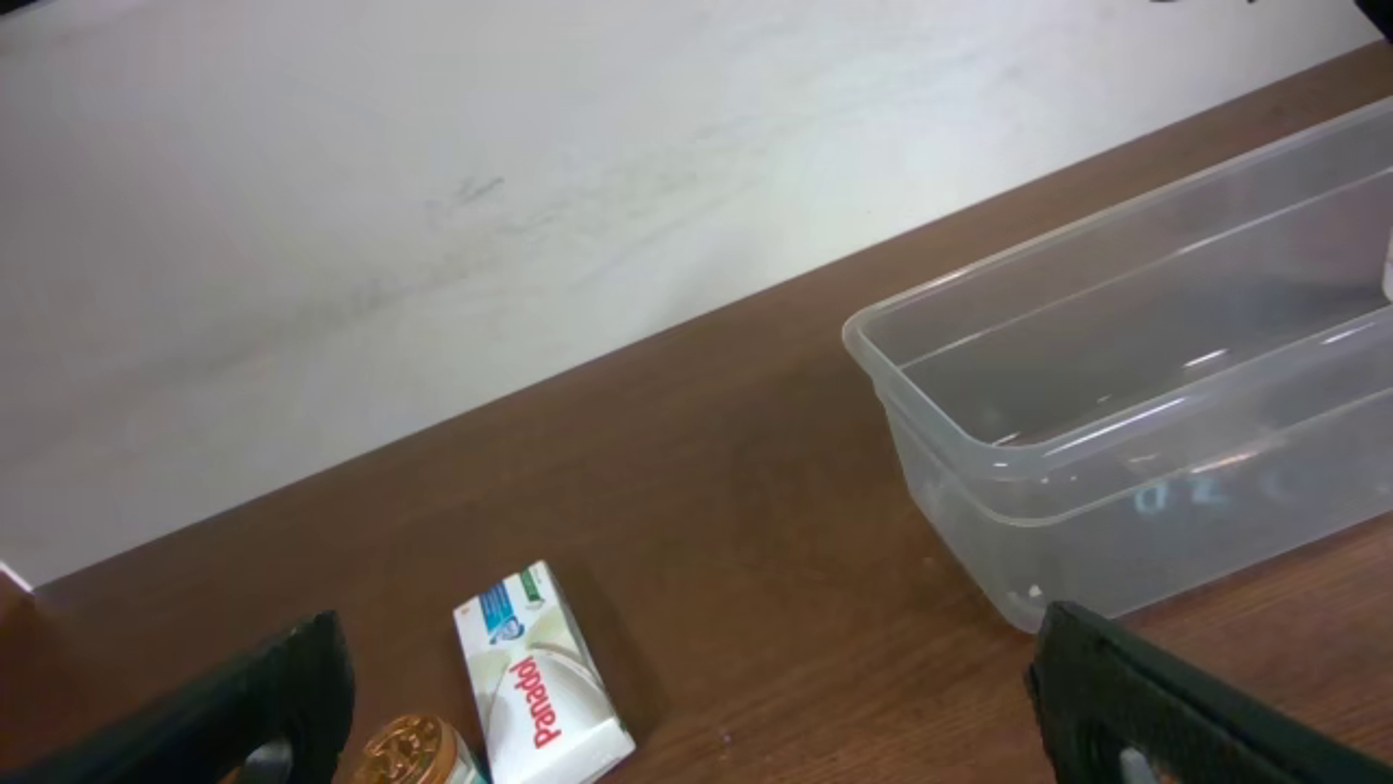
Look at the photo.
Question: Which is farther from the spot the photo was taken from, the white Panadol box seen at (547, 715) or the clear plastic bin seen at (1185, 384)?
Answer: The clear plastic bin sits farther back.

